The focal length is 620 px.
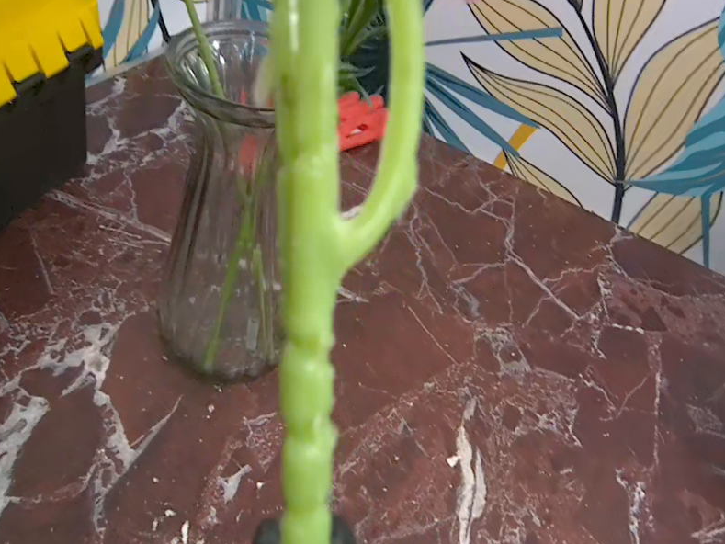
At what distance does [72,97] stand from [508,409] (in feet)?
1.378

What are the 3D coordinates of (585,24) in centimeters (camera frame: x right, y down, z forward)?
(23.3, -24.8, 65.2)

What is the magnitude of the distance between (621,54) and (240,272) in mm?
486

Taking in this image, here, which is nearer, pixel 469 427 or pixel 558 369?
pixel 469 427

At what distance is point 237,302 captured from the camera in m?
0.403

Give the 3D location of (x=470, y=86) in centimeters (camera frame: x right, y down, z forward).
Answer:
(12.8, -21.5, 75.0)

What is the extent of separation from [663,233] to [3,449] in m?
0.685

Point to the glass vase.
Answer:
(224, 208)

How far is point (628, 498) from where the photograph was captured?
46.2 cm

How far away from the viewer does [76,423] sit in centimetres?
39.8

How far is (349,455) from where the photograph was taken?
17.03 inches

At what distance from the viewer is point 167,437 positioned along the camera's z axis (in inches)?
16.05

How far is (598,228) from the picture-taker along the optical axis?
67.5 cm

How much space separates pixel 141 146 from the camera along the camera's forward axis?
0.606 m

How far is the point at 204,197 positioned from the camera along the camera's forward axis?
14.38 inches

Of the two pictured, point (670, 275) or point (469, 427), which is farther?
point (670, 275)

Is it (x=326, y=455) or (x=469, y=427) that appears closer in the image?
(x=326, y=455)

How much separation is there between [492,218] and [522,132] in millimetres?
159
